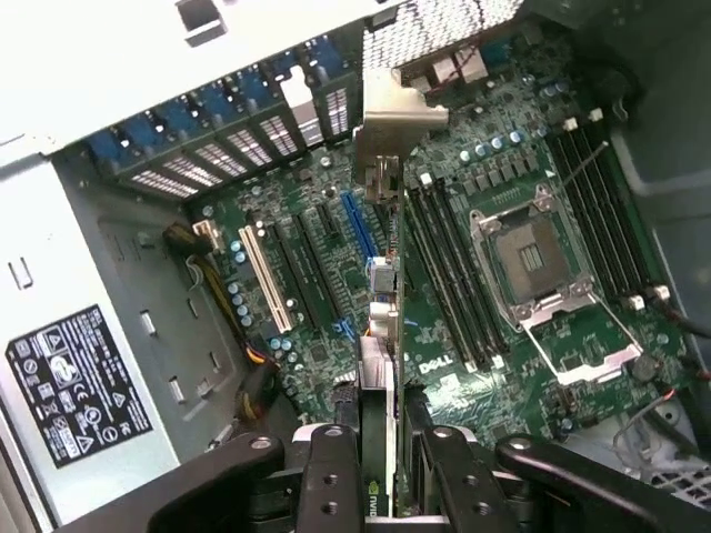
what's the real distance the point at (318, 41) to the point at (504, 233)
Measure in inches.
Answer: 8.0
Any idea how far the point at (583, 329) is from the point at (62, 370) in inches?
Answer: 13.7
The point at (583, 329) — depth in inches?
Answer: 13.6
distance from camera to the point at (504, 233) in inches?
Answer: 13.4
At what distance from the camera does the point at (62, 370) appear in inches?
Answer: 8.0
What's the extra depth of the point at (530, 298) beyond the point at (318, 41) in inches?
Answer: 5.0
